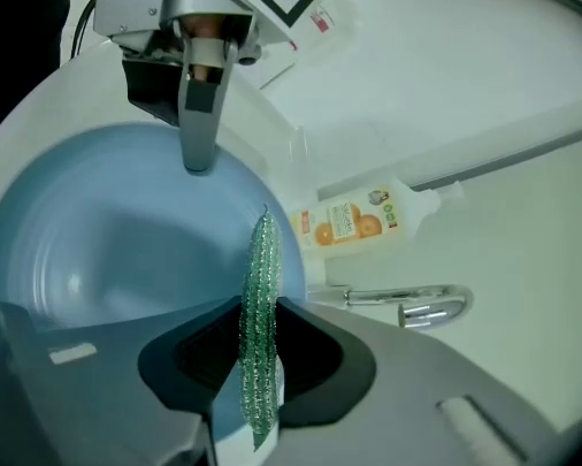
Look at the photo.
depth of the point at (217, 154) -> ~13.4cm
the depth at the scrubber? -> ~9.2cm
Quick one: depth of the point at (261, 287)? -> ~9.9cm
